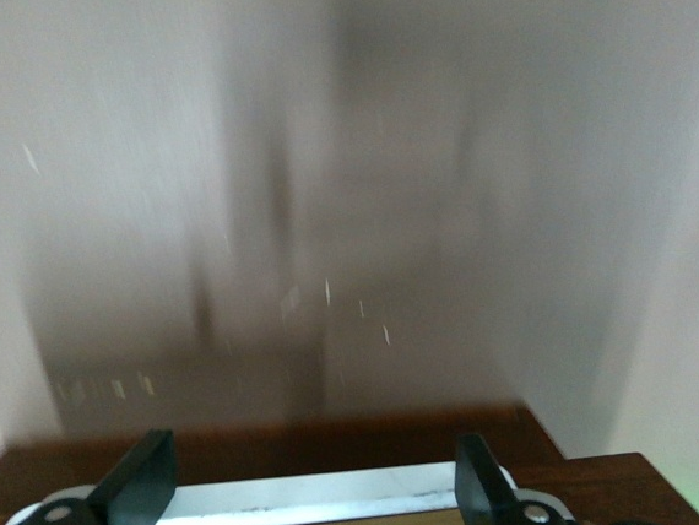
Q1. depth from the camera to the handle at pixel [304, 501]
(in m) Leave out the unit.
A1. 0.177

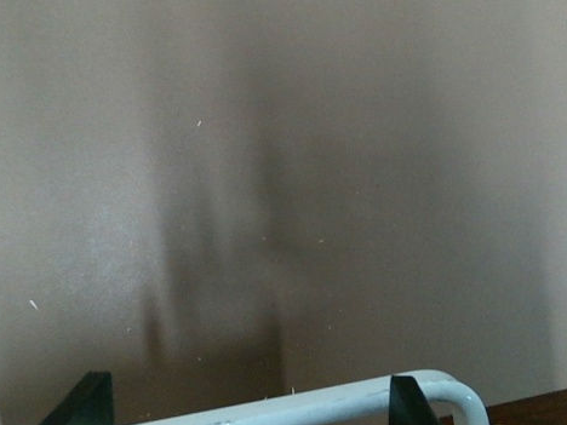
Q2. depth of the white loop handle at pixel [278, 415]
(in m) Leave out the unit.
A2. 0.143

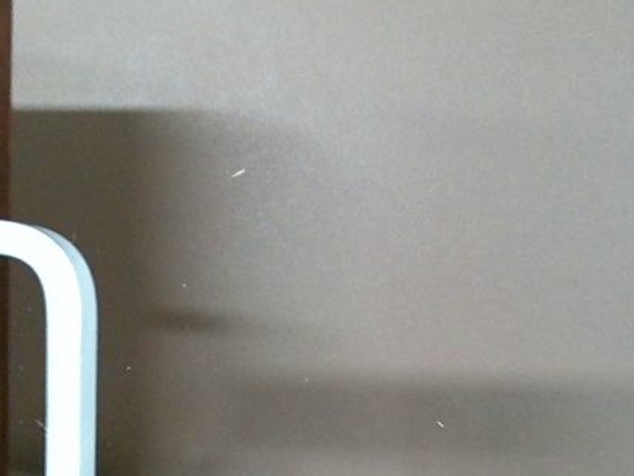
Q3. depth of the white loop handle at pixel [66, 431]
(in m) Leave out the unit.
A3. 0.127

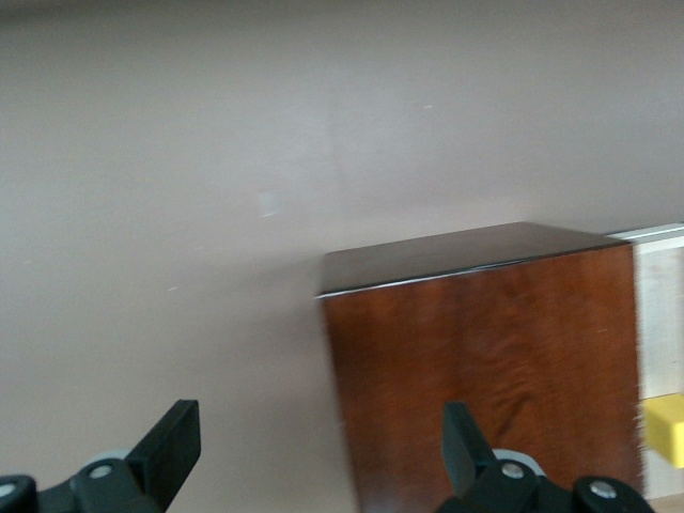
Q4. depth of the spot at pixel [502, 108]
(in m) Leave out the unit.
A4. 0.496

